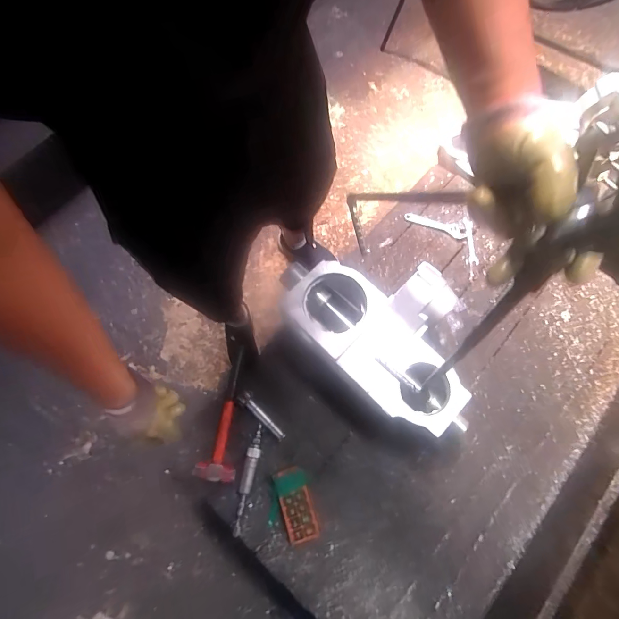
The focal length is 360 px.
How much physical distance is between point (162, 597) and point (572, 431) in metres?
1.230

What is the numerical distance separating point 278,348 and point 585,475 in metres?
0.819

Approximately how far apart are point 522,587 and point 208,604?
0.845 m

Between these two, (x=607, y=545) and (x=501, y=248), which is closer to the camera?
(x=607, y=545)

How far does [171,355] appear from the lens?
4.251 feet

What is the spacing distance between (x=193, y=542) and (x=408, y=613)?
64.8 centimetres

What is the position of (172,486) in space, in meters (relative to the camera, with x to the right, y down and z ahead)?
(-0.434, 0.560, 1.182)

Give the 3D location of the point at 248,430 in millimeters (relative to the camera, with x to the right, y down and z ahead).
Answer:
(-157, 310, 951)

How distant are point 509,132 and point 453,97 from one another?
4.798 ft

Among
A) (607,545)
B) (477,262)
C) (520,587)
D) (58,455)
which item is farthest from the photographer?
(58,455)

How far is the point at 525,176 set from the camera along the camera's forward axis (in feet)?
0.896

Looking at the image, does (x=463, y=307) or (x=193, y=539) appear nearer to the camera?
(x=463, y=307)

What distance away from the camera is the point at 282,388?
3.219ft

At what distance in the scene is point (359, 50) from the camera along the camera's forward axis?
1.580m

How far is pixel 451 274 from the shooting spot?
3.484 ft

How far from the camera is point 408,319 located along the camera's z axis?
86.1 centimetres

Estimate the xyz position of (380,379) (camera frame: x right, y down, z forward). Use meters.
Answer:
(0.165, 0.158, 0.835)

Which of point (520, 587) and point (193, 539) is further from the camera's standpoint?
point (193, 539)

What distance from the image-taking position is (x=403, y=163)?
1437 millimetres

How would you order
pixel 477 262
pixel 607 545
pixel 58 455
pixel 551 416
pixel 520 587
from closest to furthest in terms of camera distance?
1. pixel 607 545
2. pixel 520 587
3. pixel 551 416
4. pixel 477 262
5. pixel 58 455

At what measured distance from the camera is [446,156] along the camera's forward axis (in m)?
1.162

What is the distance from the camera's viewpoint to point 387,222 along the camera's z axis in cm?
110.7

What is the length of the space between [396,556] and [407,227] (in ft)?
2.821
